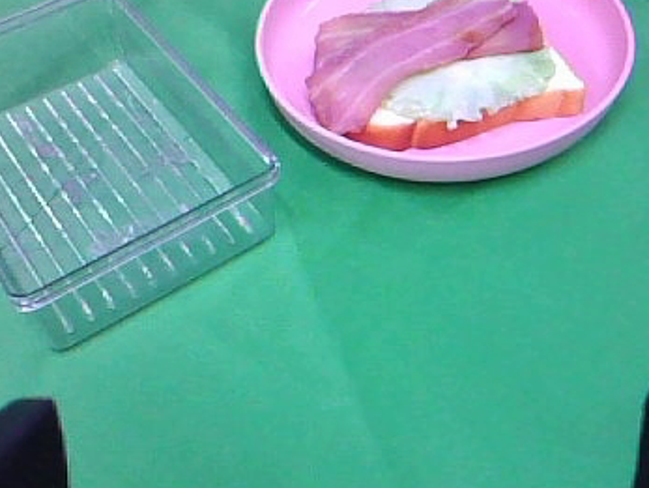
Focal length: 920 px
Prompt: Not the pixel distance, the real one: how far is the surface at (x=156, y=202) from the surface at (x=214, y=30) in cm?
Response: 14 centimetres

Prompt: Not the pixel distance, the real one: how far is the surface at (x=159, y=287) from the surface at (x=49, y=270) in cm?
Response: 6 centimetres

Prompt: Not the pixel distance, the real one: how far is the surface at (x=68, y=369) from the surface at (x=599, y=81) in cm?
Response: 31 centimetres

Prompt: depth of the surface at (x=156, y=202)
[cm]
Response: 48 centimetres

Prompt: Relative to the camera, is the surface at (x=49, y=270) nearer than the surface at (x=429, y=483)? Yes or no?
Response: no

Prompt: Find the depth of the surface at (x=214, y=30). [cm]
Response: 57 centimetres

Prompt: Depth reading at the surface at (x=68, y=369) in cm?
Response: 42 centimetres

Prompt: How far from the camera would you say the surface at (x=599, y=81) is in cm?
Response: 50 centimetres

